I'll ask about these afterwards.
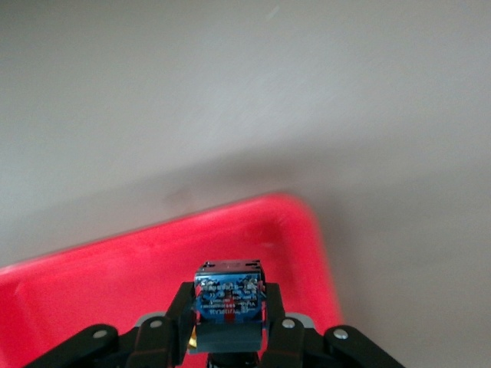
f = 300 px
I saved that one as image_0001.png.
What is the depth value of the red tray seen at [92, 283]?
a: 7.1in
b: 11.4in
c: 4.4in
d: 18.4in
b
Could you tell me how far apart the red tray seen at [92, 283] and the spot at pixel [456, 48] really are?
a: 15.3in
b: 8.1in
a
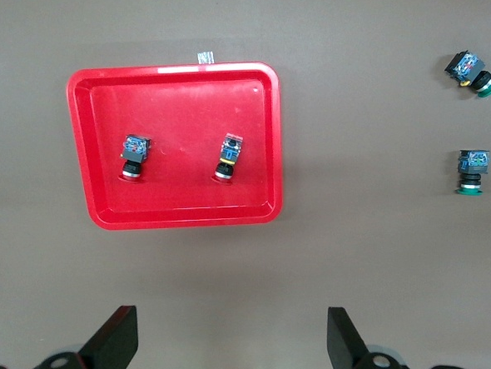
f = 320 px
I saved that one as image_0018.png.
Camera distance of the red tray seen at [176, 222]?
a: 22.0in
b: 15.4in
a
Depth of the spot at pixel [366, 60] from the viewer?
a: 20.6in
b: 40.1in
a
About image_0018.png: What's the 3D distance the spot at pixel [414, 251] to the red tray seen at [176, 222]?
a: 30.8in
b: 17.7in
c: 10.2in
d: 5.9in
b
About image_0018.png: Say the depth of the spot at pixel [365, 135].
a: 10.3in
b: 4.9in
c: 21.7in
c
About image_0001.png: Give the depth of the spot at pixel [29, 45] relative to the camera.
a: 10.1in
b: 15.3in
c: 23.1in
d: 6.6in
a
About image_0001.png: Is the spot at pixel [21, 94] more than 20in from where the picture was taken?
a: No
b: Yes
a
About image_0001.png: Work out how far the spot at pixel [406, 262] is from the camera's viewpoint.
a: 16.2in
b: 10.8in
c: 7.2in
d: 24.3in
b
